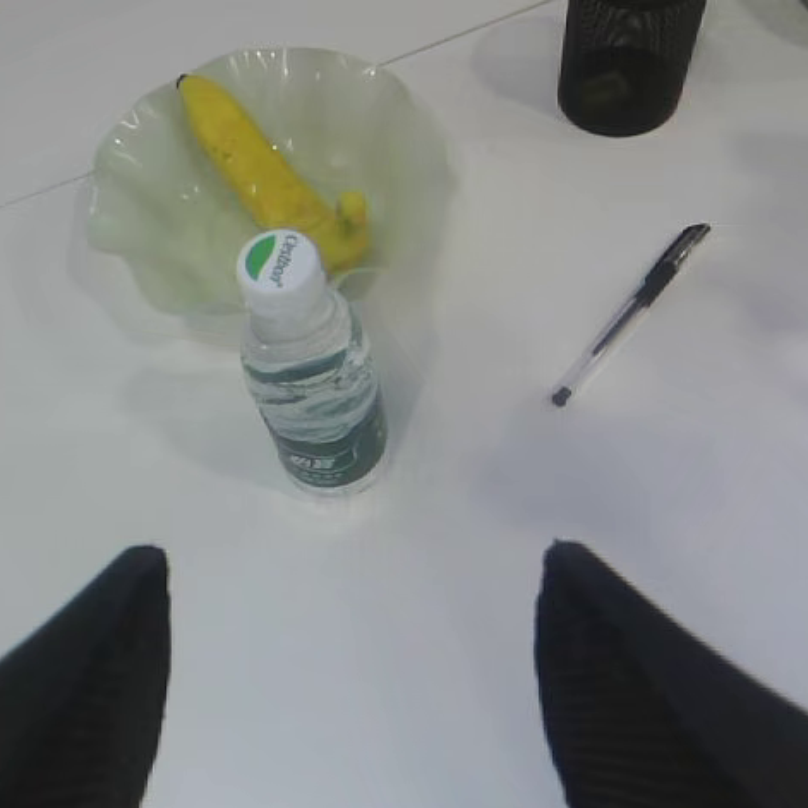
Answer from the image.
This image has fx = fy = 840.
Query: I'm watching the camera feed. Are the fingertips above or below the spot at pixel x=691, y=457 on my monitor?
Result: The fingertips appear below the spot at pixel x=691, y=457 in the picture.
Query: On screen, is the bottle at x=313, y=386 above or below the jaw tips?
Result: The bottle at x=313, y=386 appears above the jaw tips in the picture.
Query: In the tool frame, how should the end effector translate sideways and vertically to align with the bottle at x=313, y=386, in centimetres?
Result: You'd move 1.4 centimetres to the left and 5.6 centimetres down.
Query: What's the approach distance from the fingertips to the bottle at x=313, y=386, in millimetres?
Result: Approx. 230 millimetres.
